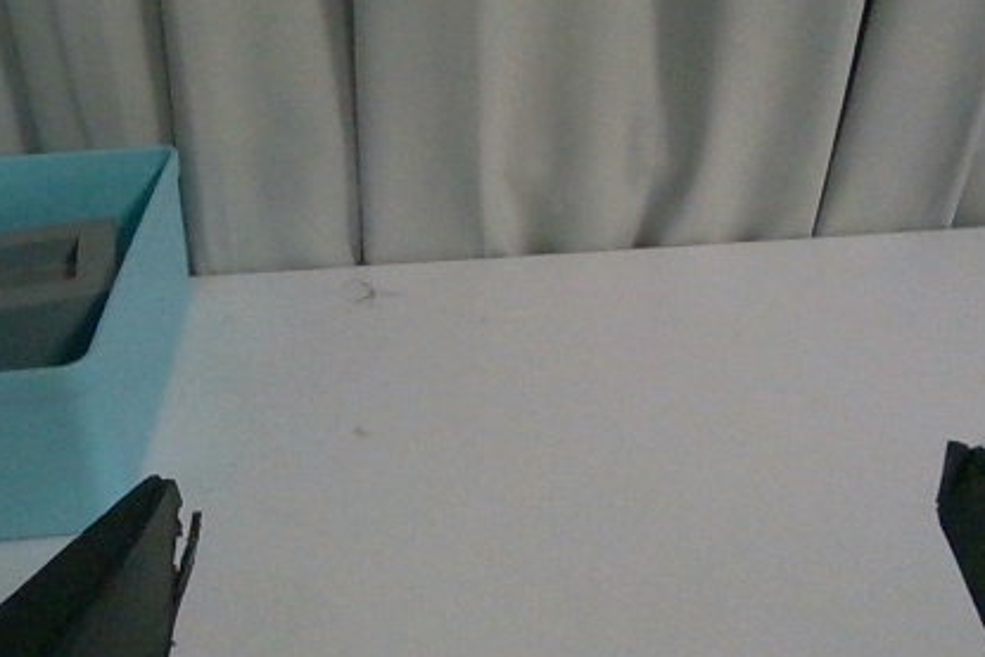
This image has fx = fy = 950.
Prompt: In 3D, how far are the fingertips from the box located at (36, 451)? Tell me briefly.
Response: roughly 0.37 metres

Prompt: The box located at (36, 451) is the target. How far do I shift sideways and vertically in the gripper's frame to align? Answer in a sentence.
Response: The gripper should go 0.19 metres to the left and 0.21 metres down.

